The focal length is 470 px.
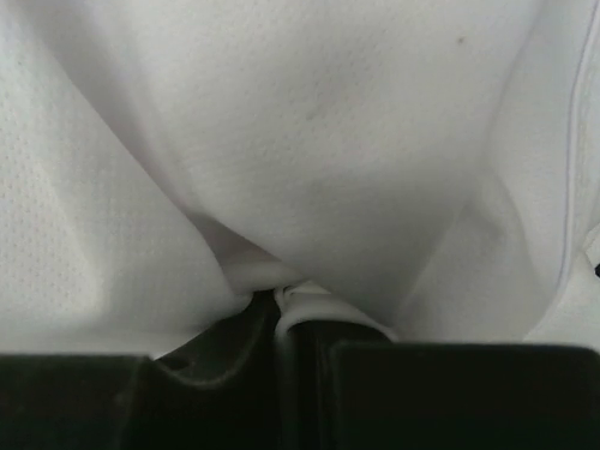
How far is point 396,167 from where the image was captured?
0.113 m

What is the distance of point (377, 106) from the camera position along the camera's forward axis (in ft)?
0.367

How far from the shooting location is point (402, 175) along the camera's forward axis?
0.372 feet

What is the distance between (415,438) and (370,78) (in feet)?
0.306

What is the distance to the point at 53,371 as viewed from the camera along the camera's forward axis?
0.035 m

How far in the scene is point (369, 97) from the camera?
112 mm

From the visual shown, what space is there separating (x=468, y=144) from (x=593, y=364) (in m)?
0.088

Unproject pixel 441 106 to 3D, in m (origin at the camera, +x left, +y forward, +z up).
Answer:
(-0.034, 0.113, 0.029)

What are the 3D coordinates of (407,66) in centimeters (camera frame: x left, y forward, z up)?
(-2.6, 11.1, 3.8)

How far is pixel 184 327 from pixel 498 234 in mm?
80

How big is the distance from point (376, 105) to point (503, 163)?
36 mm

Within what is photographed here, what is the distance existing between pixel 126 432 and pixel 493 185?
10.7cm

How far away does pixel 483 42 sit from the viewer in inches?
4.38

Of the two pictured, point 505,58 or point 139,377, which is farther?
point 505,58

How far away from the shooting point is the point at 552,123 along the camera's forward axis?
0.113 m

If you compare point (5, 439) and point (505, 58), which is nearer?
point (5, 439)

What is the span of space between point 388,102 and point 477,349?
0.281 feet

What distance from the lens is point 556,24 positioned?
0.111 metres

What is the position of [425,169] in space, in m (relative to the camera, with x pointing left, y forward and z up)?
(-0.031, 0.114, 0.013)

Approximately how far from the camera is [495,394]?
3.5cm

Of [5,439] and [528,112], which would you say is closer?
[5,439]
